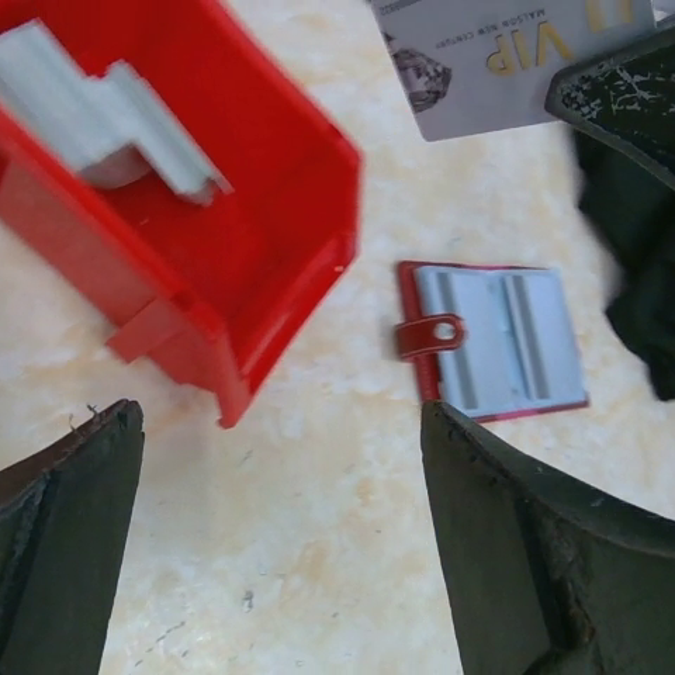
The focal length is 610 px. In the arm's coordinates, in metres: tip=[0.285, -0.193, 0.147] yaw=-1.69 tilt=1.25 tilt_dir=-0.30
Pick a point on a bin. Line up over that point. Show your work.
Bin: pixel (236, 281)
Spot straight below the gripper: (125, 472)
Gap right in the image ≈ 0.049 m
Gap up in the image ≈ 0.099 m
Image right, in the arm's axes = (cos(yaw), sin(yaw)) = (cos(-1.69), sin(-1.69)) = (-0.119, -0.993)
Image up, in the arm's axes = (-sin(yaw), cos(yaw)) = (0.993, -0.119)
Move = gap right × image right + gap up × image up = 0.049 × (-0.119, -0.993) + 0.099 × (0.993, -0.119) = (0.092, -0.060) m
Goal = tip + move = (0.285, -0.193) + (0.092, -0.060) = (0.377, -0.253) m
Length of the move = √(0.092² + (-0.060)²) = 0.110 m
Already lined up (within 0.02 m)? 0.110 ≥ 0.02, so no
